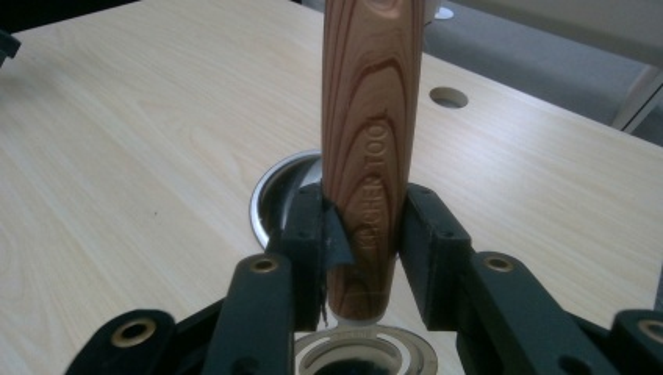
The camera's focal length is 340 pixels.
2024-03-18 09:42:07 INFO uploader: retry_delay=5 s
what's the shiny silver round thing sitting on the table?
a metal bowl or cup
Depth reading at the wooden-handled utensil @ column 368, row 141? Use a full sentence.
The camera depth at the wooden-handled utensil @ column 368, row 141 is 8 cm.
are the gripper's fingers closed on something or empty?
they're closed around a brown wooden handle.
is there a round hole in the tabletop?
yes, there's a round hole near the table's far edge.
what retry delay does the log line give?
the retry delay is 5 s.
